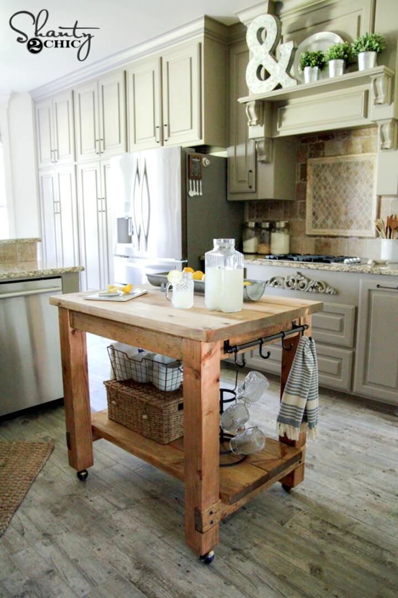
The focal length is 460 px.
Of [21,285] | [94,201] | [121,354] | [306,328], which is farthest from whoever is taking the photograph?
[94,201]

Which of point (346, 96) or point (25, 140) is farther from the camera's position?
point (25, 140)

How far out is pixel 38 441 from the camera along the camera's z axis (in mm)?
2361

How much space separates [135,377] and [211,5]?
8.67 ft

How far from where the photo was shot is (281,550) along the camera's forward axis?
5.11 feet

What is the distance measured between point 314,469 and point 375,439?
502mm

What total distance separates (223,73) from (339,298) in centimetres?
204

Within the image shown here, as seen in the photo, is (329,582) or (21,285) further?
(21,285)

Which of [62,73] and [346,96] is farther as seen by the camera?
[62,73]

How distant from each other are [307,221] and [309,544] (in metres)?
2.44

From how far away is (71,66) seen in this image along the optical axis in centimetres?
441

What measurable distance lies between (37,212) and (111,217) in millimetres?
1652

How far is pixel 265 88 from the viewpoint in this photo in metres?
3.13

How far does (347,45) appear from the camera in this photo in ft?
9.10

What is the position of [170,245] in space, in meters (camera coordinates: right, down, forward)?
(-0.22, -0.41, 3.48)

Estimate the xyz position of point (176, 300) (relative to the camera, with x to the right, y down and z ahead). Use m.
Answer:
(-0.08, 0.00, 1.64)

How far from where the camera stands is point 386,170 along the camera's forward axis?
2.79m

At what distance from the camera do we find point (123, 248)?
12.9 feet

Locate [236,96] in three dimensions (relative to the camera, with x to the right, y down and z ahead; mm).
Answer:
(291, -1575, 3580)

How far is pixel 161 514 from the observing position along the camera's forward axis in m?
1.76

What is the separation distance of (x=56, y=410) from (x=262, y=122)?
236 cm

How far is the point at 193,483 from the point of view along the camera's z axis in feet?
4.80

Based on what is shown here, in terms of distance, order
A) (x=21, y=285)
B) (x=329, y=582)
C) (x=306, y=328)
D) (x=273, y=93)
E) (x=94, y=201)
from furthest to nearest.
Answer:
(x=94, y=201) → (x=273, y=93) → (x=21, y=285) → (x=306, y=328) → (x=329, y=582)
